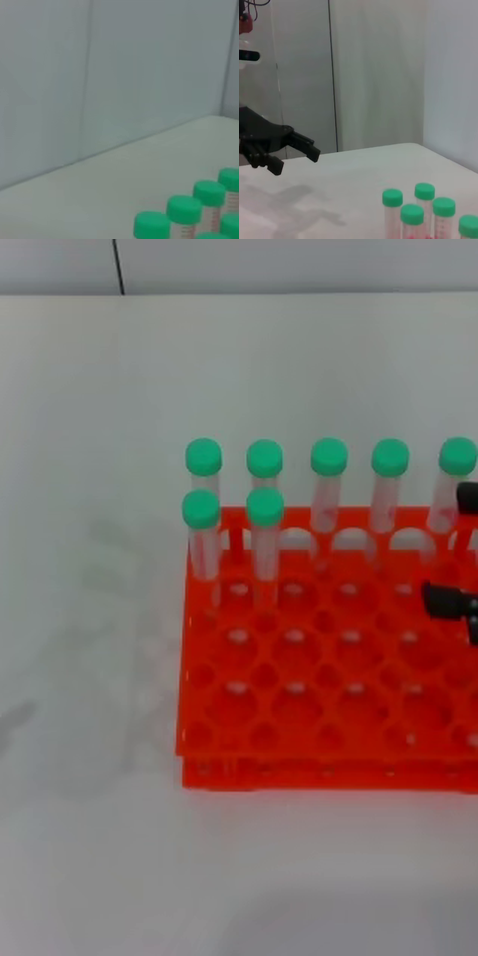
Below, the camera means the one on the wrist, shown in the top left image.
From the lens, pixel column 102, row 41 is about 73.3 cm away.
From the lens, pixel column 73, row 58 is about 69.6 cm away.
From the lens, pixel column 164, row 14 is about 82.8 cm away.
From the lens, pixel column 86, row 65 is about 71.9 cm away.
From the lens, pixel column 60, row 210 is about 60.9 cm away.
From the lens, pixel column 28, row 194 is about 63.9 cm away.
